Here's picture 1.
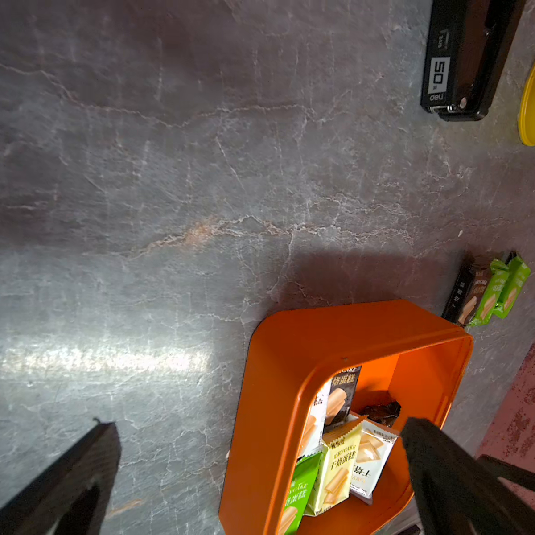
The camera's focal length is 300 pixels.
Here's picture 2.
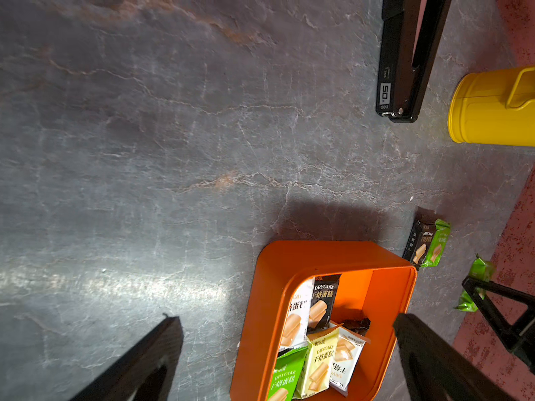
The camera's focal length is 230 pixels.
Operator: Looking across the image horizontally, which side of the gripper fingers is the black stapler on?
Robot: right
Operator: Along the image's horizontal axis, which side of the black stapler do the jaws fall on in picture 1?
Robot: left
